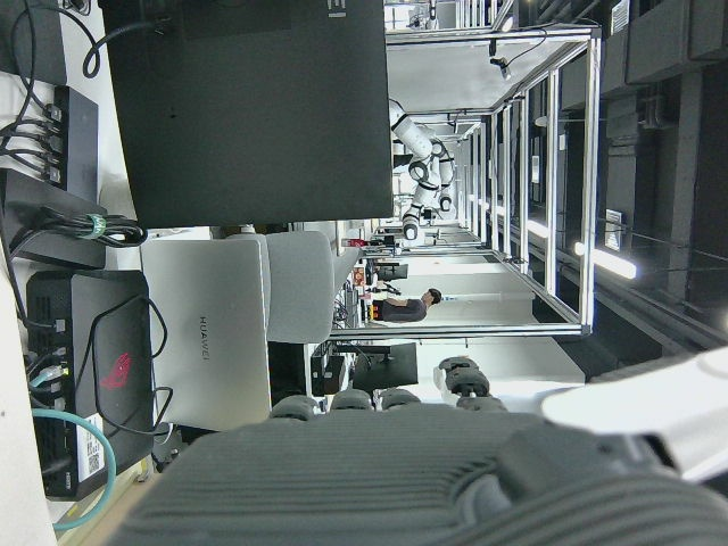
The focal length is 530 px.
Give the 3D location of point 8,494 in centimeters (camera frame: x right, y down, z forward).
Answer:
(-31.7, 19.3, 46.5)

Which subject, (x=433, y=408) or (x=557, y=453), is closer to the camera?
(x=557, y=453)

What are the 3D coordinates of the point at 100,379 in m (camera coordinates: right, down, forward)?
(-0.326, 0.126, 0.649)

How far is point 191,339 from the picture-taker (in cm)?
81.0

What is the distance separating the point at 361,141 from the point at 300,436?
0.550m

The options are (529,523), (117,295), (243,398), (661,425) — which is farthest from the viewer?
(243,398)

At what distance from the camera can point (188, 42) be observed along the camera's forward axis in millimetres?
622

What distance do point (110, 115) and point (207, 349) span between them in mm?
364

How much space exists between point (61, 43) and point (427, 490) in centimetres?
73.3

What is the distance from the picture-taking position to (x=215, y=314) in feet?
2.598

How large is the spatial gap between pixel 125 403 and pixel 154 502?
2.282 feet

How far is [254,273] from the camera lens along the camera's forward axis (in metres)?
0.766

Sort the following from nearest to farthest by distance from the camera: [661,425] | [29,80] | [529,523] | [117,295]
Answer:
[529,523] < [661,425] < [29,80] < [117,295]

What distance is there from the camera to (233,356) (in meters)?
0.803

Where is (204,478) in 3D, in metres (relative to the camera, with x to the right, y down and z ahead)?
(-0.028, 0.035, 0.093)

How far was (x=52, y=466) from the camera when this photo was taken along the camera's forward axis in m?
0.562

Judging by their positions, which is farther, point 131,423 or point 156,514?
point 131,423

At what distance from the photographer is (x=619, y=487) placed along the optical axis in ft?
0.218

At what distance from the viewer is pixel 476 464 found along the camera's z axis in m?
0.090

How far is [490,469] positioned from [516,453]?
11 mm

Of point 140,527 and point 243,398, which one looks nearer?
point 140,527

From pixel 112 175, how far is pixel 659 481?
0.792 metres

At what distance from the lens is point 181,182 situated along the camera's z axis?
2.180 feet
